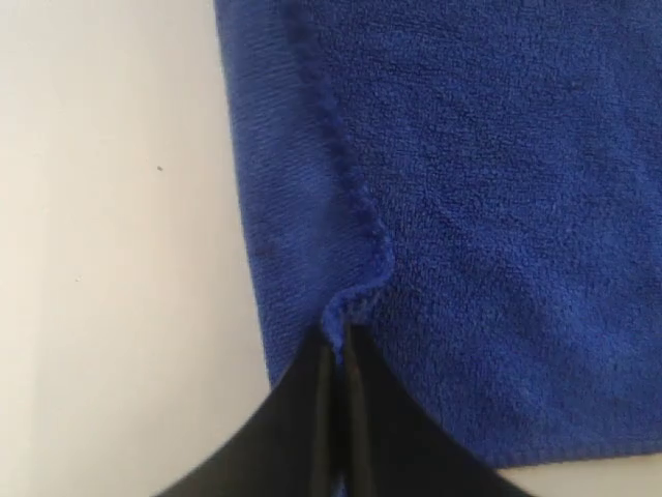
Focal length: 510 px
Seen from the camera, the surface at x=19, y=236 lies further off than the surface at x=398, y=444 by about 5 cm.
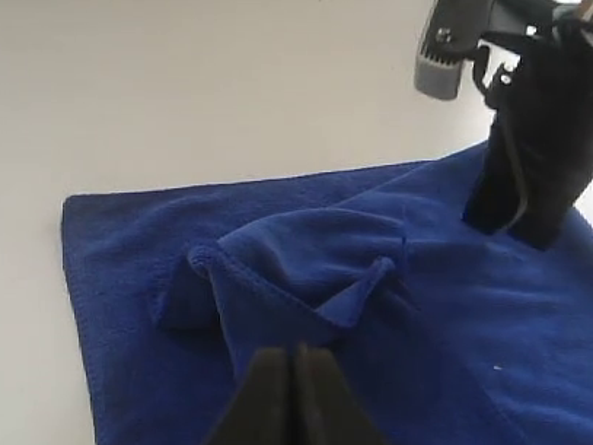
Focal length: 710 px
Seen from the camera, the surface at x=239, y=159 lies further off than the towel seen at x=517, y=359 by about 11 cm.
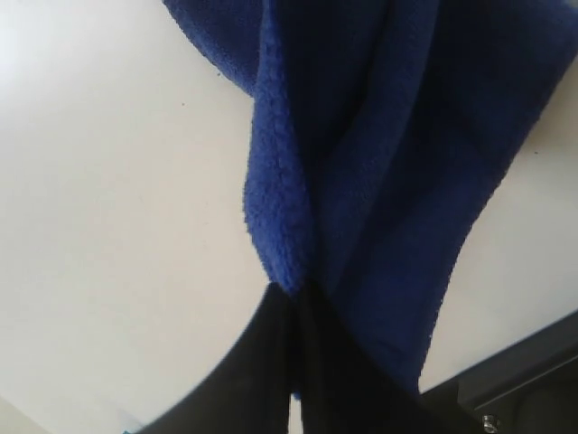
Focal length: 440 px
Seen from the camera, the surface at x=154, y=64 lies further off than the surface at x=575, y=134 by about 5 cm.
